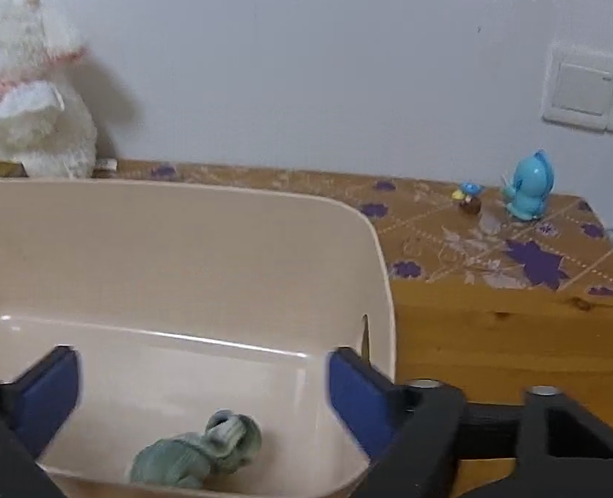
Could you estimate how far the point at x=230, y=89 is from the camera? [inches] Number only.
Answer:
22.5
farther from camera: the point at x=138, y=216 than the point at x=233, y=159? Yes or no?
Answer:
no
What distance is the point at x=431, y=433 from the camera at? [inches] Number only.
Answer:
3.2
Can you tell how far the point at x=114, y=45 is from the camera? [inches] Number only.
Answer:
21.6
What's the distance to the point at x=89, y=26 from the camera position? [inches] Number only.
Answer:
21.1
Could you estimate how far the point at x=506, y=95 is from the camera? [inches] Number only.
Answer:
21.9
